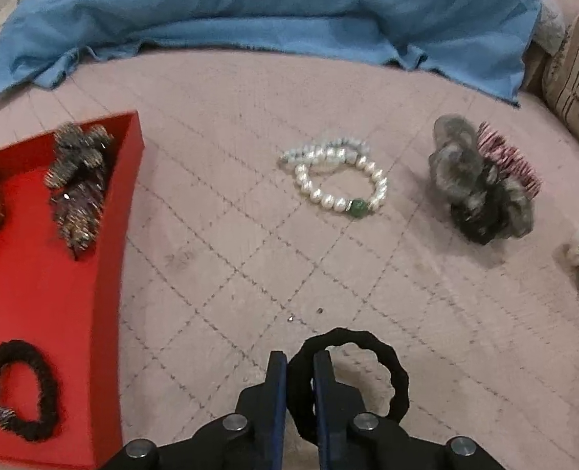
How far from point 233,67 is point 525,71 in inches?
26.09

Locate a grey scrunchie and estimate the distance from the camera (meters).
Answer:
[477, 187], 0.187 meters

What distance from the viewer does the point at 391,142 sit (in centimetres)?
27.0

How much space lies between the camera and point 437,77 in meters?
0.410

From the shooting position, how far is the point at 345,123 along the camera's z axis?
10.98 inches

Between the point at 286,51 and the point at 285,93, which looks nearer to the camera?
the point at 285,93

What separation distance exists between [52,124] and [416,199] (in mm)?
373

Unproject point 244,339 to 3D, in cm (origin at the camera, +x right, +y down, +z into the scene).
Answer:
(-2.3, 5.2, 14.9)

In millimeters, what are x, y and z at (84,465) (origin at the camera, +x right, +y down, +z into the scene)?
(-101, 104, 94)

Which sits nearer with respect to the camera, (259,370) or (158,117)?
(259,370)

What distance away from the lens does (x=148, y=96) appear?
29.0 cm

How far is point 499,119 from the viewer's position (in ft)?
1.177

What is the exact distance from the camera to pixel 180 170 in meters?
0.219

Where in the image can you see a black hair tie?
(350, 381)

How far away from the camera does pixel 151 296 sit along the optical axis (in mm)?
158

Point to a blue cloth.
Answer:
(263, 3)

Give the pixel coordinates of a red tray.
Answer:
[22,305]

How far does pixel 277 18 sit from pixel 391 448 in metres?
0.504

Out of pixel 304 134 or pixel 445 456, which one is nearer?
pixel 445 456

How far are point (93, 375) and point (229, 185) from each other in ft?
0.494

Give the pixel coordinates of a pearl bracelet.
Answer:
(339, 177)

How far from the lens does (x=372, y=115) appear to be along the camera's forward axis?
297 mm
